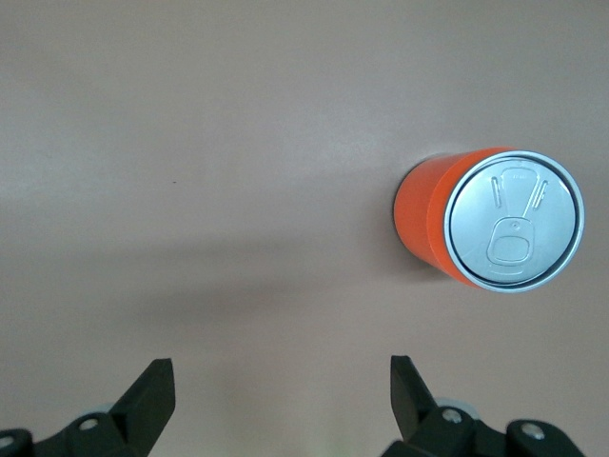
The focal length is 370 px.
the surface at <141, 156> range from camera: 60.9 cm
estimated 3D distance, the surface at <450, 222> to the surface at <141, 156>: 49.1 cm
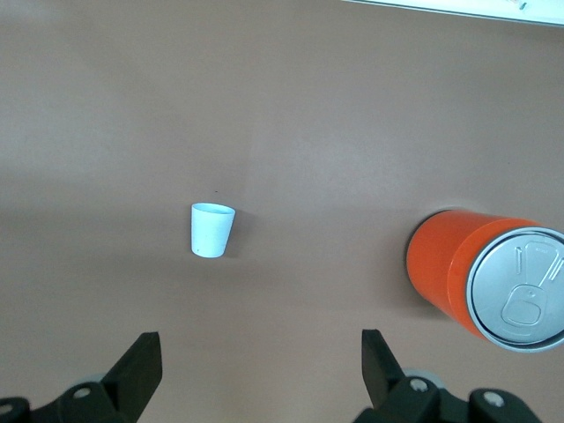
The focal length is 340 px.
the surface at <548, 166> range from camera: 62.4 cm
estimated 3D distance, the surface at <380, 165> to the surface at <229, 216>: 28.9 cm
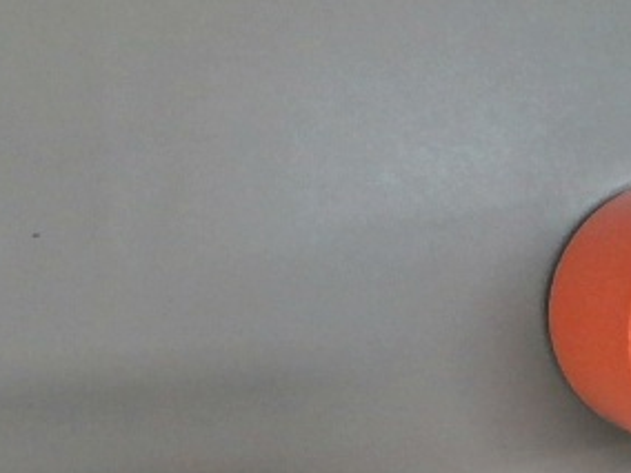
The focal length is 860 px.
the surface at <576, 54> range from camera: 61.9 cm
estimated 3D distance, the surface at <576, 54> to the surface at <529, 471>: 30.1 cm
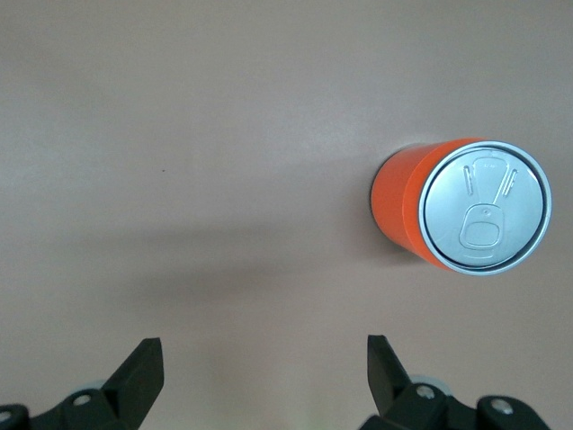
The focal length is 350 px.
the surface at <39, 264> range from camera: 63.7 cm
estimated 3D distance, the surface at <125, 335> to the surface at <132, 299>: 7.5 cm
